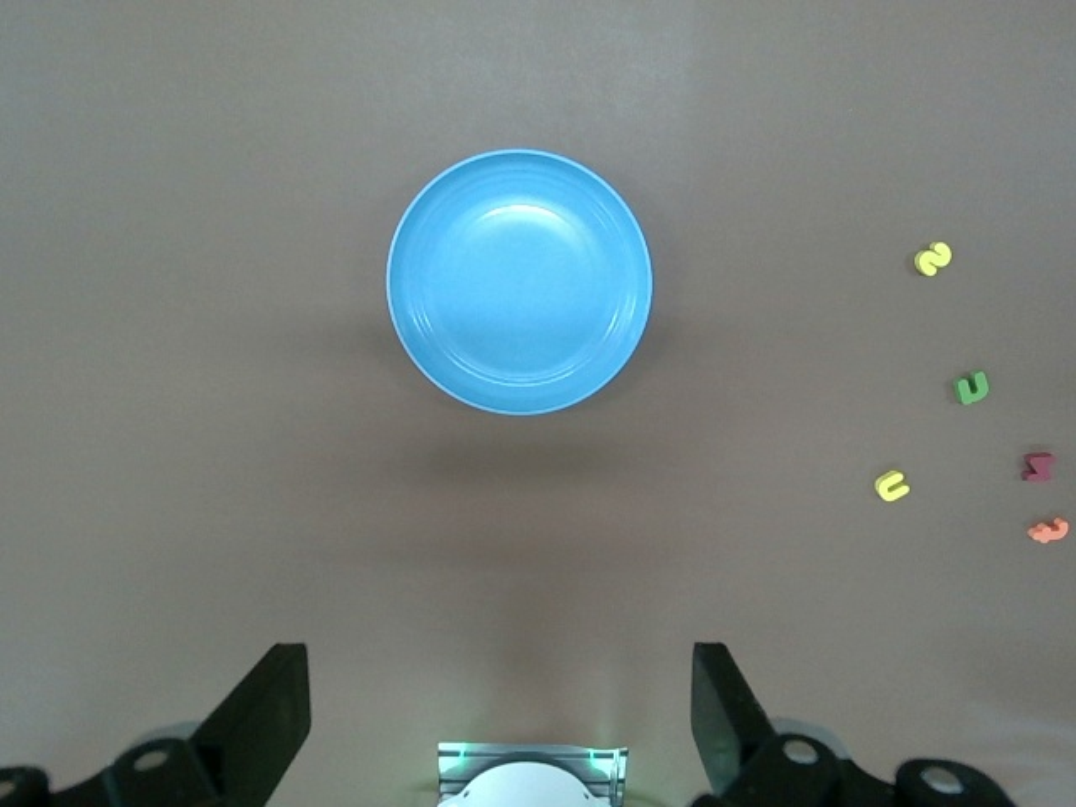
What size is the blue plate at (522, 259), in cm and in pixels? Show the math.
Physical size ≈ 19.6 cm
Opposite edges: (519, 150), (519, 414)
Apparent size = 414 − 150 = 264 px
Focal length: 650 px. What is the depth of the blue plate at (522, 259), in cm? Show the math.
Distance = focal length × physical size / apparent size = 650 × 19.6 / 264 = 48.3 cm
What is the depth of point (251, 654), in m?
0.62
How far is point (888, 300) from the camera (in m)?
0.52
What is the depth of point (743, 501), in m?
0.57
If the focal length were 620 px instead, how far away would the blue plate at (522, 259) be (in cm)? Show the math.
Distance = focal length × physical size / apparent size = 620 × 19.6 / 264 = 46.0 cm
